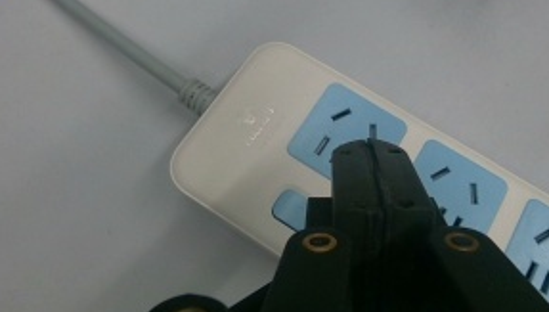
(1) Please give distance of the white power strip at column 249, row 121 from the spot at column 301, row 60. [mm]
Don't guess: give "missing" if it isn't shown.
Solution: 32
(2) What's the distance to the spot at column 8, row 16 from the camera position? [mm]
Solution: 209
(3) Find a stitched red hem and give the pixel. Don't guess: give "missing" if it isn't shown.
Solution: missing
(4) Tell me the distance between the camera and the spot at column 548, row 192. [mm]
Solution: 168
